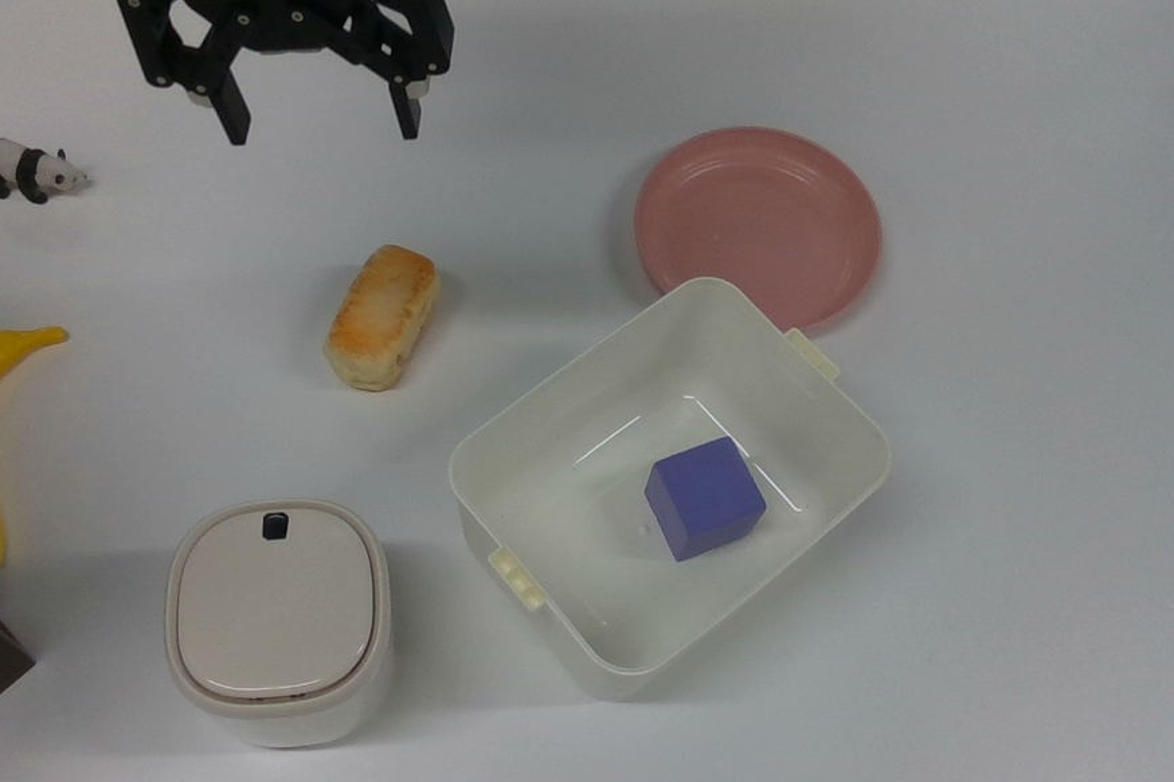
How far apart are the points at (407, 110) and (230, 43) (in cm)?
9.2
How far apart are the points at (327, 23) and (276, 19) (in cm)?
2.5
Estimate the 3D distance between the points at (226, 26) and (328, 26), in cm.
4.6
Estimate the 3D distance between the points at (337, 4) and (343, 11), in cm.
0.4
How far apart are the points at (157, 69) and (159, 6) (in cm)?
3.5
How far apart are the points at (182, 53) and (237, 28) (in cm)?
5.8
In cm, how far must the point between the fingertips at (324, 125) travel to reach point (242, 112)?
4.4
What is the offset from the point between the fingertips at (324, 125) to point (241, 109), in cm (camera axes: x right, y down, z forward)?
-4.4, -0.8, 0.0
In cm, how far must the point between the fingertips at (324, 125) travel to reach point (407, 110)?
5.3
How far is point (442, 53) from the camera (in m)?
0.56
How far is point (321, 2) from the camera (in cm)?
54.1
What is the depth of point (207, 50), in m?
0.57
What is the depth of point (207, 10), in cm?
55.0
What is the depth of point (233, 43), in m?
0.56
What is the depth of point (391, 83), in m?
0.59
